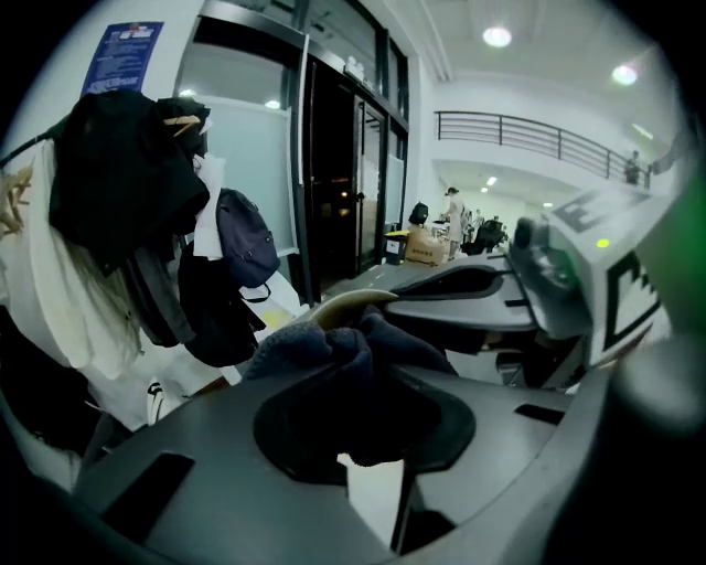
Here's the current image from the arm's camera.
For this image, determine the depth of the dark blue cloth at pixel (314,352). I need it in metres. approximately 0.092 m
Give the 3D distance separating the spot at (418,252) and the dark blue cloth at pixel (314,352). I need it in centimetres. approximately 329.3 cm
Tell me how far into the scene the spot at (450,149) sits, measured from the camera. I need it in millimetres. approximately 3079 mm
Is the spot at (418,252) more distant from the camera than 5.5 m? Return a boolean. false
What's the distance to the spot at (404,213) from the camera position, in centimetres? approximately 335.4 cm
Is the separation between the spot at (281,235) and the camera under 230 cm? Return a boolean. true
